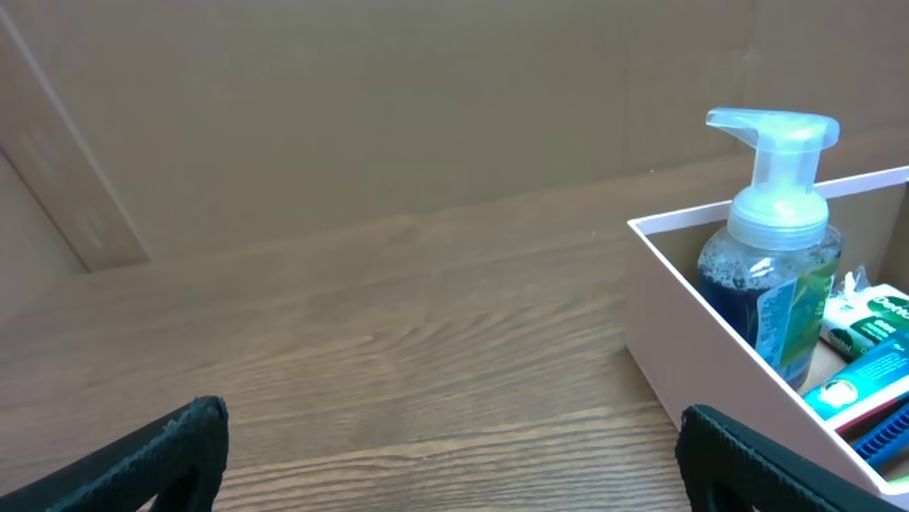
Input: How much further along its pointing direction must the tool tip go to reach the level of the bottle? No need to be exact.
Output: Around 13 centimeters
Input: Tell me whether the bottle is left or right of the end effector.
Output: Right
